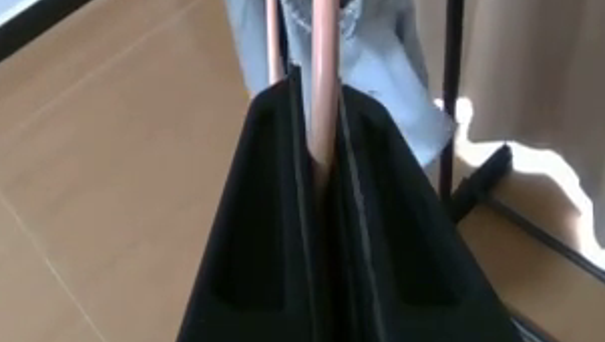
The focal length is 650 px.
<question>checking depth order, the spot at pixel (5, 127) or the spot at pixel (519, 218) nearer the camera? Use a full sentence.</question>
<answer>Comparing the spot at pixel (5, 127) and the spot at pixel (519, 218), the smaller distance from the camera belongs to the spot at pixel (519, 218).</answer>
<question>Which sits further from the lens, the spot at pixel (173, 85) or the spot at pixel (193, 202)? Use a full sentence.</question>
<answer>From the camera's viewpoint, the farther of the spot at pixel (193, 202) and the spot at pixel (173, 85) is the spot at pixel (173, 85).</answer>
<question>the depth at the spot at pixel (569, 107)? Round it. Use a full sentence.</question>
<answer>The estimated depth of the spot at pixel (569, 107) from the camera is 1.1 m.</answer>
<question>Where along the depth axis is the spot at pixel (489, 29), counting from the camera? Round it. Use a full sentence.</question>
<answer>In camera coordinates, the spot at pixel (489, 29) has a depth of 1.0 m.</answer>
